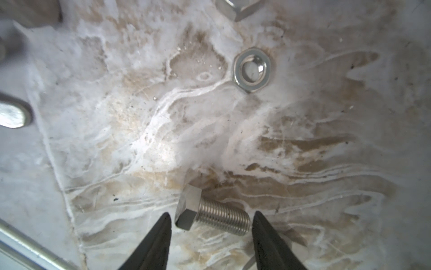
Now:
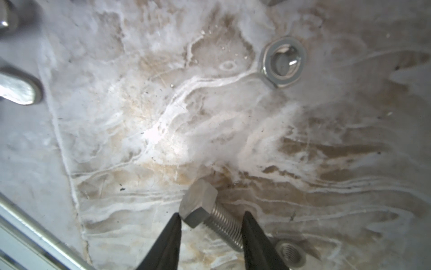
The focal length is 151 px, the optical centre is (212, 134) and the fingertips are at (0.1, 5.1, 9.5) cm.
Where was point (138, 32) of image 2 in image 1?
[119, 52]
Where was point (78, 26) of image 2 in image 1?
[63, 51]
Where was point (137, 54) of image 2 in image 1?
[120, 72]
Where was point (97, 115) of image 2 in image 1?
[87, 131]
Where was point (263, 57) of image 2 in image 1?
[234, 66]
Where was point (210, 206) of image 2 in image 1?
[196, 205]
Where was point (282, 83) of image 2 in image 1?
[252, 88]
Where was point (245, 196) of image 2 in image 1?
[232, 194]
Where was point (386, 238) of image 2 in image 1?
[363, 219]
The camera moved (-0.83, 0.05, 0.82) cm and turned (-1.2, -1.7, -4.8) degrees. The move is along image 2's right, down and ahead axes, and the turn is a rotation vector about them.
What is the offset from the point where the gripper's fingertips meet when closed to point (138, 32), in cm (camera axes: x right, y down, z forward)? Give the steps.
Match in image 1: (119, 52)
Lens distortion: small
Corrected for the turn = (119, 52) rotated by (1.2, 1.7, 4.8) degrees = (131, 42)
Parallax in y = 42 − 32 = 10 px
Pixels from centre = 42 − 134 = -92 px
Depth = (focal length × move down − pixels from centre × move ahead) ÷ parallax = (151 × 0.05 − (-92) × 0.82) ÷ 10 = (7.55 − (-75.44)) ÷ 10 = 82.99 ÷ 10 = 8.3 cm
Right of the camera ≈ -4.1 cm
Down from the camera ≈ -5.2 cm
From the fingertips = (right, down, depth) − fingertips = (-4.1, -5.2, 8.3) − (0.1, 5.1, 9.5) = (-4.2, -10.3, -1.2) cm
Between the fingers? no
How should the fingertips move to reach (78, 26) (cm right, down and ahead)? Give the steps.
Match in image 1: (63, 51)
Lens distortion: small
Corrected for the turn = (63, 51) rotated by (1.2, 1.7, 4.8) degrees = (77, 37)
Parallax in y = 37 − 26 = 11 px
Pixels from centre = 37 − 134 = -97 px
Depth = (focal length × move down − pixels from centre × move ahead) ÷ parallax = (151 × 0.05 − (-97) × 0.82) ÷ 11 = (7.55 − (-79.54)) ÷ 11 = 87.09 ÷ 11 = 7.9 cm
Right of the camera ≈ -7.0 cm
Down from the camera ≈ -5.3 cm
From the fingertips = (right, down, depth) − fingertips = (-7.0, -5.3, 7.9) − (0.1, 5.1, 9.5) = (-7.1, -10.4, -1.6) cm
Between the fingers? no
